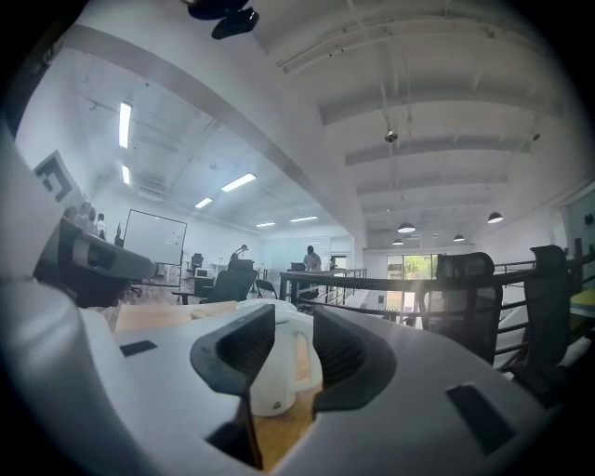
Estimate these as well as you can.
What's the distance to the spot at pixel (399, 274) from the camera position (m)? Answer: Close to 4.518 meters.
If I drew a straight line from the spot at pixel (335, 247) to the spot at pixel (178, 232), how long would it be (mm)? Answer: I get 5255 millimeters.
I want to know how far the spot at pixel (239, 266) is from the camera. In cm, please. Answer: About 166.0 centimeters.
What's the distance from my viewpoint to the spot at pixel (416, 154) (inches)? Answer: The depth is 100.5 inches.
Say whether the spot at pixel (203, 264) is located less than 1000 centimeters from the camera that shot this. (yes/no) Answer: Yes
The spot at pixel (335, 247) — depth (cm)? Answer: It's 570.1 centimeters away.
